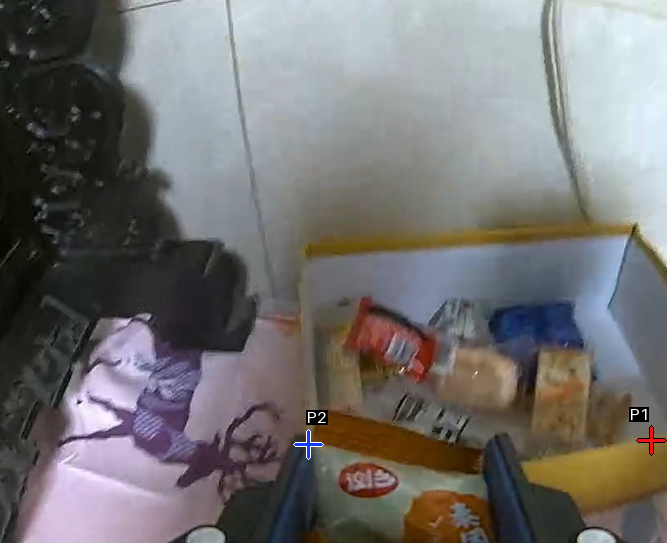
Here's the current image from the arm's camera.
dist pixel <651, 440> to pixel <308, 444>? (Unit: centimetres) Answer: About 26.0 centimetres.
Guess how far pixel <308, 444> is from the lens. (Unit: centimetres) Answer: About 10.2 centimetres.
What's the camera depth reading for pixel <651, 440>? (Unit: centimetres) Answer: About 25.3 centimetres.
